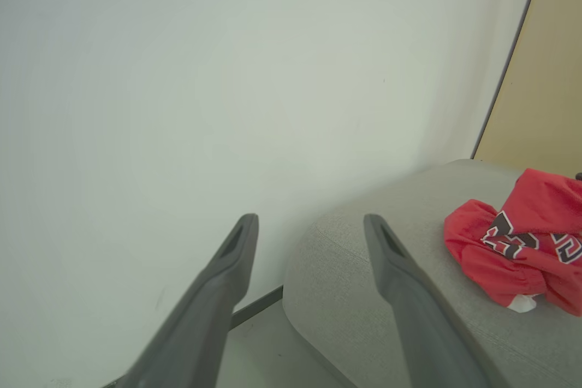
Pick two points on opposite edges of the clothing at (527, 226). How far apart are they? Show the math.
Real size ≈ 17.2 cm
Edges: (505, 306), (543, 172)
Apparent size = √((543 - 505)² + (306 - 172)²) = 139 px
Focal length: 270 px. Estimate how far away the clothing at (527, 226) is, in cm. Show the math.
Distance = focal length × real size / apparent size = 270 × 17.2 / 139 = 33.4 cm
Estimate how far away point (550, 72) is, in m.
1.26
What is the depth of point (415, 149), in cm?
99.4
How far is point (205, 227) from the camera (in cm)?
46.4
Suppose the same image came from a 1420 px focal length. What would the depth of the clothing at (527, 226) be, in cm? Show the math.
Distance = focal length × real size / apparent size = 1420 × 17.2 / 139 = 175.7 cm
